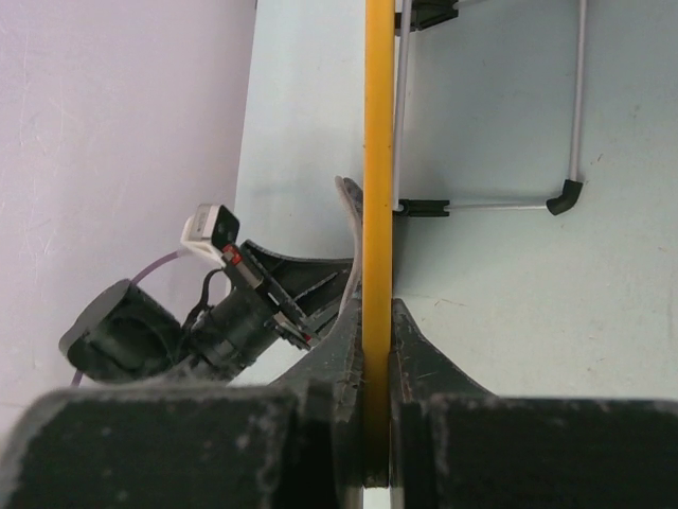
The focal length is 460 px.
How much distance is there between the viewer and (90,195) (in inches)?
23.77

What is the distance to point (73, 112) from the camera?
58.2 cm

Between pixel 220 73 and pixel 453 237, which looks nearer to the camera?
pixel 453 237

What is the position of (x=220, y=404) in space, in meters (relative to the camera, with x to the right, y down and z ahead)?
(-0.009, 0.011, 0.035)

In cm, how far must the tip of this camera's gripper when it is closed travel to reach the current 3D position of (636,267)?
18.5

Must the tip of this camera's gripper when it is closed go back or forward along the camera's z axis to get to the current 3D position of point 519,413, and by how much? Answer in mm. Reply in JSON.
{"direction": "back", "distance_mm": 116}

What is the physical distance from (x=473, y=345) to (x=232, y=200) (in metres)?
0.49

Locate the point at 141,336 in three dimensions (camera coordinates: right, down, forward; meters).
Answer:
(-0.144, 0.060, 0.348)

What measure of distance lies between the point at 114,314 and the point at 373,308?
0.939ft

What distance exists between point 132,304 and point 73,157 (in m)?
0.34

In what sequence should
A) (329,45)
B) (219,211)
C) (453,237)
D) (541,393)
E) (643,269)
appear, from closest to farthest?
(643,269) → (541,393) → (453,237) → (219,211) → (329,45)

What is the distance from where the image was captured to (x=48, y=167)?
57.3 cm

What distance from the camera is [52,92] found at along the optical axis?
567 millimetres

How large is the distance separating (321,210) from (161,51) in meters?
0.35

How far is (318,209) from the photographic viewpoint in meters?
0.49

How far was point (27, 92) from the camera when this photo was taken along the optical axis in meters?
0.55

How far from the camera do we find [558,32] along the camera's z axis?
0.29 m

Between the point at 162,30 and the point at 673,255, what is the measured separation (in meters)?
0.65

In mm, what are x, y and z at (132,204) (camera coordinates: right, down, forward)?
(-275, -68, 636)

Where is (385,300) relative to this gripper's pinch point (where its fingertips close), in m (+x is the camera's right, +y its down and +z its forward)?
(-0.002, -0.008, -0.045)

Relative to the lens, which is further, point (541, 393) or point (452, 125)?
point (452, 125)

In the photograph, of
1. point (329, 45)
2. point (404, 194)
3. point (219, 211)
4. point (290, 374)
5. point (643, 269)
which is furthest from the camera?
point (329, 45)

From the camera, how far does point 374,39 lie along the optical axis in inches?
3.92

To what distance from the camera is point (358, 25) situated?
453 millimetres

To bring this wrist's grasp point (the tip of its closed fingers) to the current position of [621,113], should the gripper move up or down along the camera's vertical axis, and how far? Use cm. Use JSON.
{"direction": "up", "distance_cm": 10.1}

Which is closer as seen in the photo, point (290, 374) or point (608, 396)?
point (290, 374)

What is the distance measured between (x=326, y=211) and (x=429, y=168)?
0.14m
